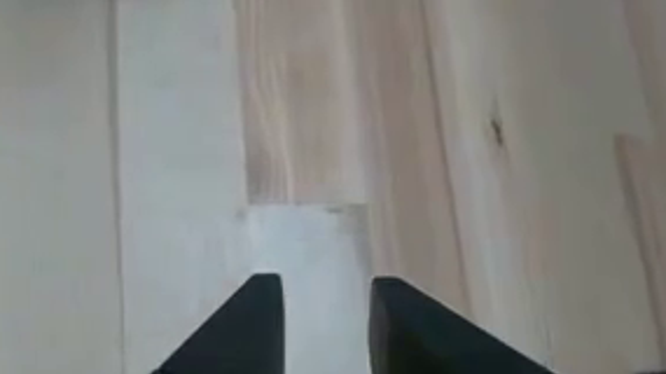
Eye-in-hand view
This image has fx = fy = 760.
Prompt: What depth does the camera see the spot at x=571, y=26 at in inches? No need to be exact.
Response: 13 inches.

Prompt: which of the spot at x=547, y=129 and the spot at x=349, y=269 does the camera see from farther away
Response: The spot at x=547, y=129.

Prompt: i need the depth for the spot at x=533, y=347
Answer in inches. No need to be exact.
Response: 11 inches.

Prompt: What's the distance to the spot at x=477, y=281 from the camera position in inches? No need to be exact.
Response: 11 inches.

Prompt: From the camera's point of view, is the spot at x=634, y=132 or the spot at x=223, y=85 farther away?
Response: The spot at x=634, y=132.

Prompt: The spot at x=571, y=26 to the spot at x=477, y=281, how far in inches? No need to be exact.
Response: 5 inches.

